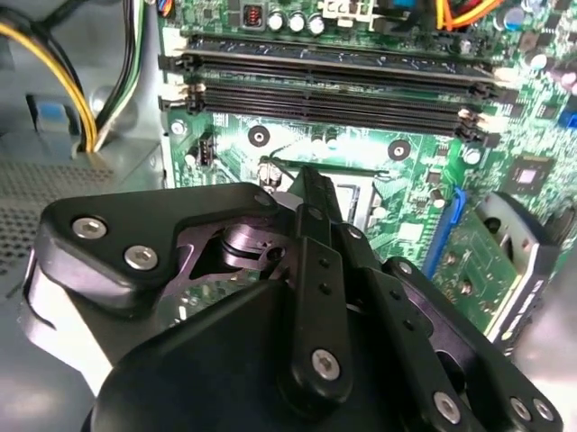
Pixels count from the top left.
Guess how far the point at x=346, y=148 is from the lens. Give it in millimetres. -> ~192 mm
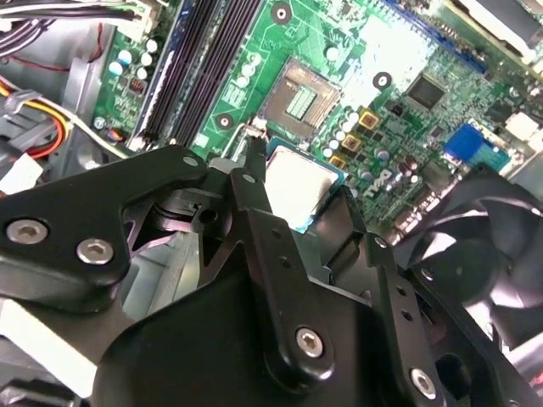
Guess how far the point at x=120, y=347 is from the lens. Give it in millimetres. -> ~54 mm
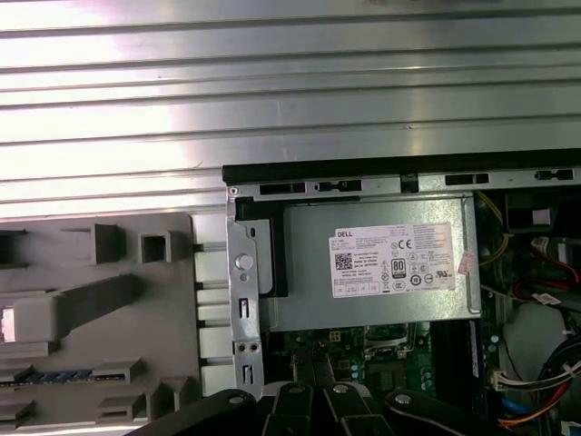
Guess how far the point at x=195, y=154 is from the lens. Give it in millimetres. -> ~384 mm
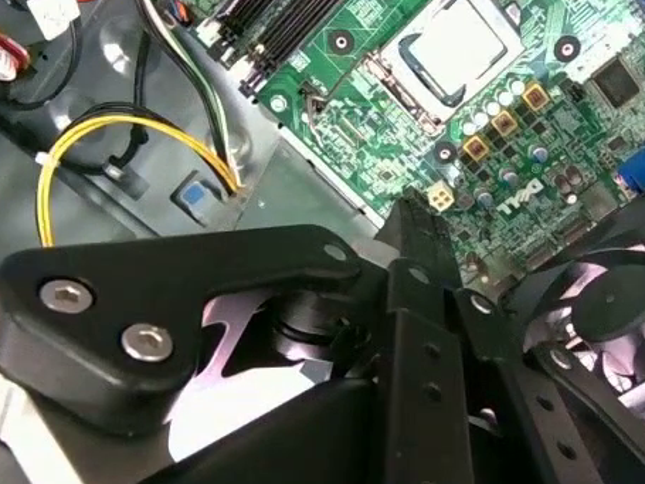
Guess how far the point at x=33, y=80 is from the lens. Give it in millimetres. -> ~301 mm
